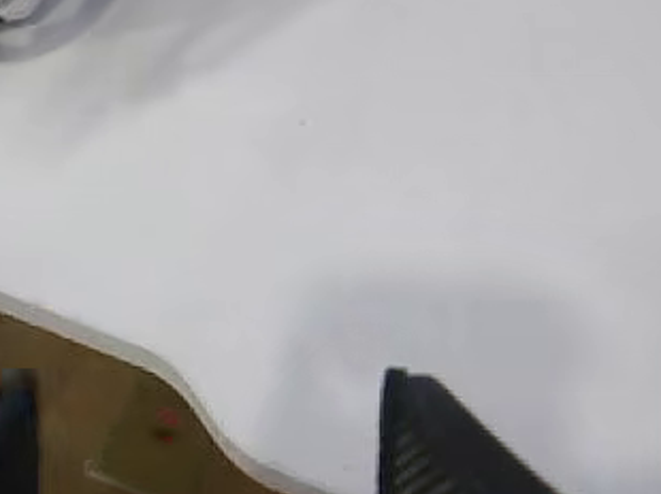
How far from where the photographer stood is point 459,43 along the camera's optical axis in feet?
1.610

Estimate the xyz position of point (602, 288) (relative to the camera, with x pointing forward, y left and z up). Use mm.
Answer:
(413, -102, -16)

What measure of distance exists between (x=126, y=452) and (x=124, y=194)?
3.014 ft

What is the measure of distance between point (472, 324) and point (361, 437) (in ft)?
0.208

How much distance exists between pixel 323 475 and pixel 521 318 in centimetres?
9.9

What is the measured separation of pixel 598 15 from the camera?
505 mm

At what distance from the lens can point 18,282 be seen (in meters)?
0.405

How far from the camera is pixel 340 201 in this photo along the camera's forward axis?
433 mm

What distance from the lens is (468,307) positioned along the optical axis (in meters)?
0.405

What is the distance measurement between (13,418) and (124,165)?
0.346 m

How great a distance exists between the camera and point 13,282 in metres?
0.405

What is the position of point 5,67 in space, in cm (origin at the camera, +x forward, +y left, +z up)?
(47.0, 15.0, 8.4)

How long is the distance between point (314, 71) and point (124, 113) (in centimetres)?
8.9

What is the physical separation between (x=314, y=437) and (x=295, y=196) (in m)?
0.108

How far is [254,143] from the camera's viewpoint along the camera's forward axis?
0.450 metres

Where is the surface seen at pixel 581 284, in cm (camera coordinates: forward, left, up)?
(41.4, -9.5, -1.4)

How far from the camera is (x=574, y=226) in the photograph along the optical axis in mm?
430

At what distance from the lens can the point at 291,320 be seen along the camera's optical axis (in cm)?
39.9
